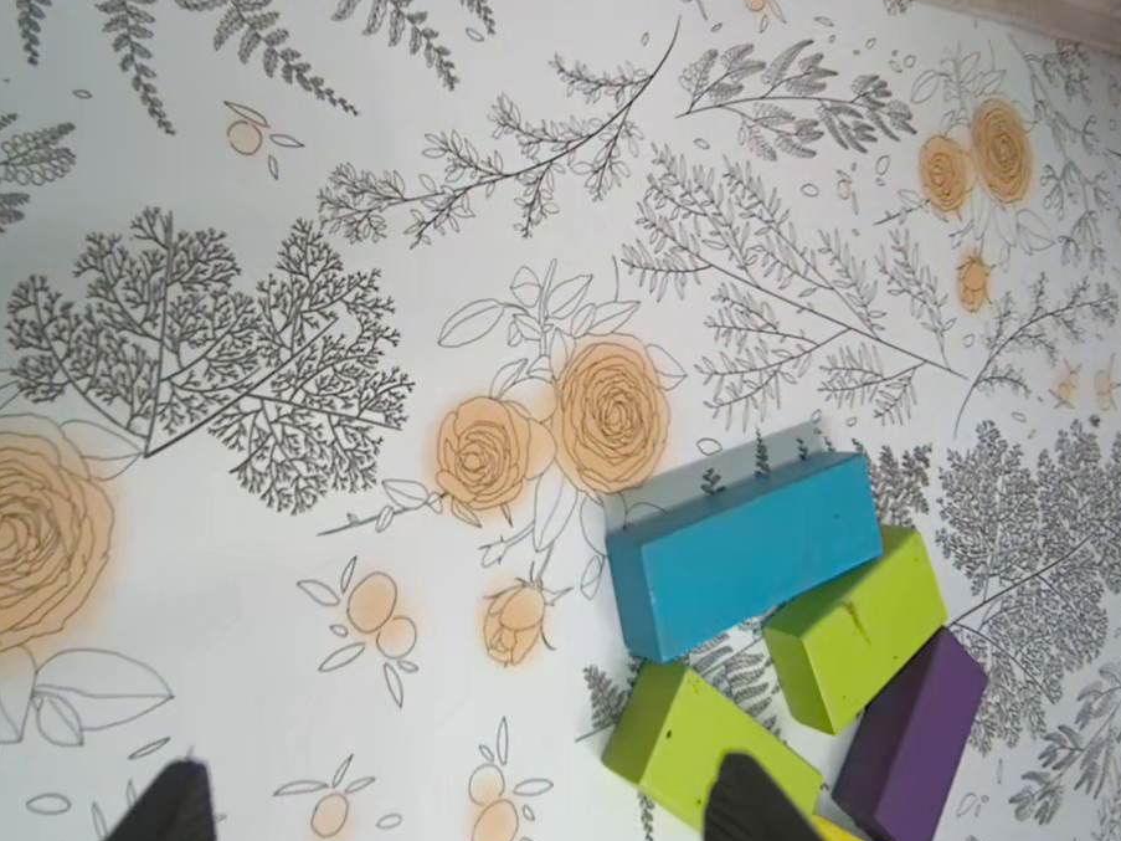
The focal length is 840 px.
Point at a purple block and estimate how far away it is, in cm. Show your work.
Pixel: (894, 785)
Edges: (874, 840), (949, 632)
Size in the image = sqrt((949 - 874)^2 + (840 - 632)^2) = 221 px
Physical size: about 6.2 cm
Depth = focal length * physical size / size in the image = 840 * 6.2 / 221 = 23.6 cm
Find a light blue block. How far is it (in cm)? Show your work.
Pixel: (720, 558)
Edges: (719, 491), (771, 609)
Size in the image = sqrt((771 - 719)^2 + (609 - 491)^2) = 129 px
Physical size: about 3.3 cm
Depth = focal length * physical size / size in the image = 840 * 3.3 / 129 = 21.5 cm
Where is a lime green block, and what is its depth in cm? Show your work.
Pixel: (678, 728)
Edges: (673, 814), (746, 714)
Size in the image = sqrt((746 - 673)^2 + (814 - 714)^2) = 124 px
Physical size: about 3.0 cm
Depth = focal length * physical size / size in the image = 840 * 3.0 / 124 = 20.3 cm
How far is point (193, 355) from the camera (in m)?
0.177
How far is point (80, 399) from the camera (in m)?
0.166
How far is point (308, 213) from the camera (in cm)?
19.1
